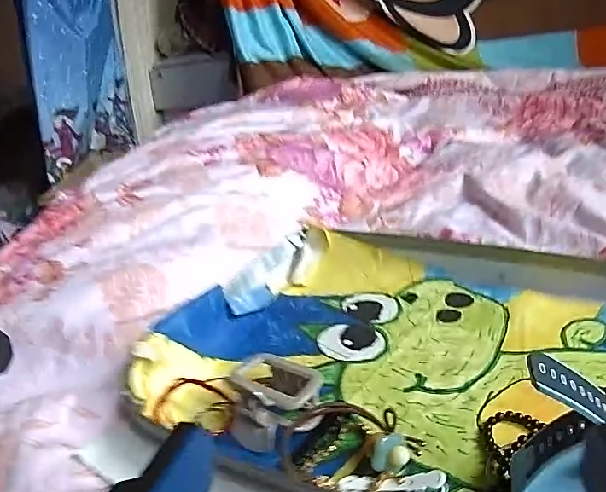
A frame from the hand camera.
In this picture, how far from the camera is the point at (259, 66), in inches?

48.5 in.

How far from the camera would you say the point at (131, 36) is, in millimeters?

1420 mm.

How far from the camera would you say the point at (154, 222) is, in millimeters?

548 mm.

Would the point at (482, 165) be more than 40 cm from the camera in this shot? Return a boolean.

True

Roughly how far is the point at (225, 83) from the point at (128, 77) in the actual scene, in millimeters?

336 mm.

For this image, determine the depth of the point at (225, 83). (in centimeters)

136.2 cm.

